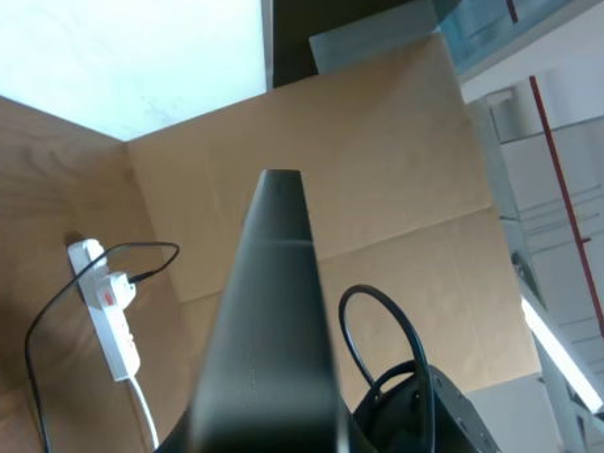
(1) Can you measure the socket at (105, 313) to the brown cardboard wall at (388, 188)?
Solution: Best guess: 0.676 m.
(2) Can you measure the spot at pixel (381, 368) to the spot at pixel (592, 166)?
Solution: Best guess: 2.794 m.
(3) Can you measure the spot at pixel (15, 86) to the spot at pixel (515, 297)?
Solution: Best guess: 1.066 m.
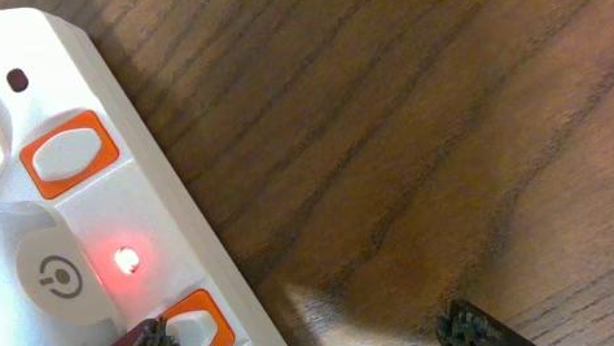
(4) Can you measure the red light at (125, 259) to the orange-rimmed switch at (202, 325)?
Solution: Best guess: 0.025 m.
(5) Can you measure the spot at pixel (271, 53) to the spot at pixel (472, 259)?
Solution: Best guess: 0.077 m.
(6) Can you measure the spot at pixel (465, 119) to the spot at pixel (74, 44)?
Solution: Best guess: 0.109 m.
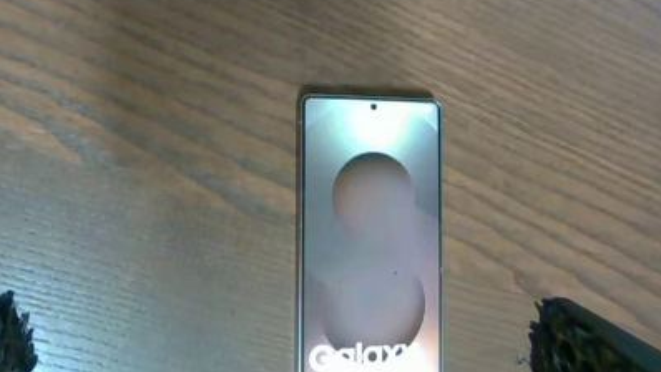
(7) Can you measure the spot at pixel (522, 120) to the phone at (372, 256)?
Solution: Best guess: 0.121 m.
(8) Can you measure the spot at pixel (90, 14) to the spot at pixel (319, 10)?
Solution: Best guess: 0.113 m.
(9) Can you measure the spot at pixel (308, 283) to the spot at pixel (25, 73)?
Solution: Best guess: 0.164 m.
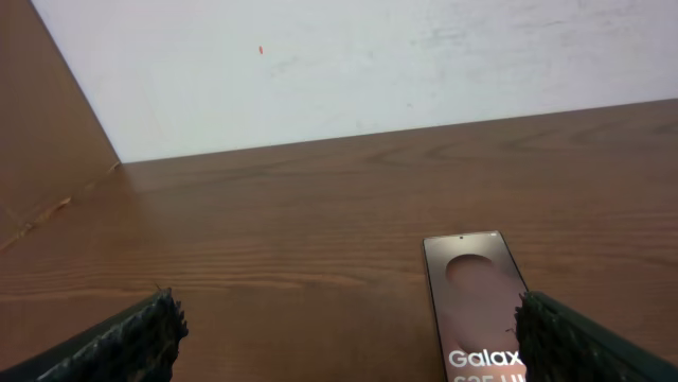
(10) Can you measure the spot at pixel (105, 246) to the spot at pixel (269, 238)?
Solution: Best guess: 0.227 m.
(11) Can you measure the pale wall at (370, 64) to the phone at (474, 292)?
Solution: Best guess: 0.395 m.
(12) Can you measure the spot at pixel (116, 183) to the spot at pixel (402, 72)?
Solution: Best guess: 0.535 m.
